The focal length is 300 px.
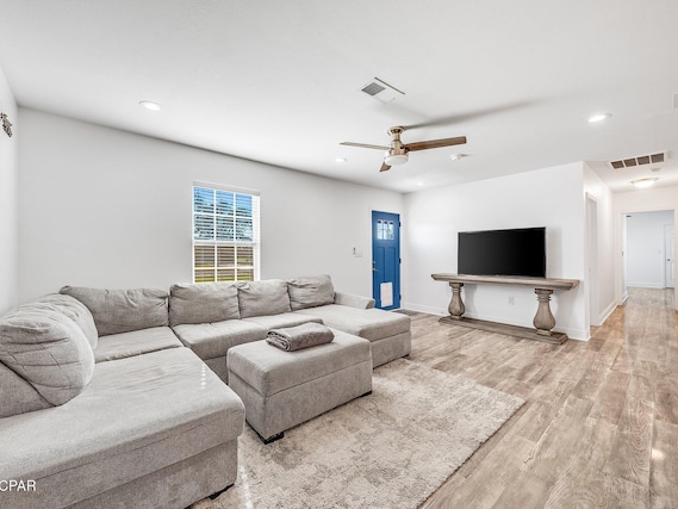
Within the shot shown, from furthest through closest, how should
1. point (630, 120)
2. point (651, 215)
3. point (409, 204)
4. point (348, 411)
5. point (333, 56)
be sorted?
point (651, 215) → point (409, 204) → point (630, 120) → point (348, 411) → point (333, 56)

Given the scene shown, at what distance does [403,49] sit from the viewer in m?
1.92

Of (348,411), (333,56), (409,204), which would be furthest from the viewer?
(409,204)

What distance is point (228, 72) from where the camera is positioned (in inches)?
83.7

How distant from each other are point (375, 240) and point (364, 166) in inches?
74.8

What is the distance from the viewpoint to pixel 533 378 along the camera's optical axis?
3037mm

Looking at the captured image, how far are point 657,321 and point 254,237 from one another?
6956mm

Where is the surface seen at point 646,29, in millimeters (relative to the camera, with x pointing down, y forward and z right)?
(-1287, 1756, 1754)

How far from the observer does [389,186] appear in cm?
584

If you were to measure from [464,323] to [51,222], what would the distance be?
18.2ft

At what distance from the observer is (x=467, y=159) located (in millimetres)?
4172

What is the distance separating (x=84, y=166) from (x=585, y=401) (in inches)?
200

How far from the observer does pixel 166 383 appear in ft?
5.63

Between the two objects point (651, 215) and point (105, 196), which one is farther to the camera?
point (651, 215)

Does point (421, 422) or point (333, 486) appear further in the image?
point (421, 422)

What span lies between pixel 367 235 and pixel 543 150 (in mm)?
2962

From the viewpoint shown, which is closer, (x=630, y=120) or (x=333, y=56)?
(x=333, y=56)

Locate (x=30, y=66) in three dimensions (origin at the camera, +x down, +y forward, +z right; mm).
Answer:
(-1321, 2035, -2169)

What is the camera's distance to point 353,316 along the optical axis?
354cm

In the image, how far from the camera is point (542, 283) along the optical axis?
13.7ft

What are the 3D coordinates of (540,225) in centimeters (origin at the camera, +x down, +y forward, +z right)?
(-44, 467, 308)

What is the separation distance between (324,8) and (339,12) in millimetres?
80

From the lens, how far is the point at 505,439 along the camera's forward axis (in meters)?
2.05
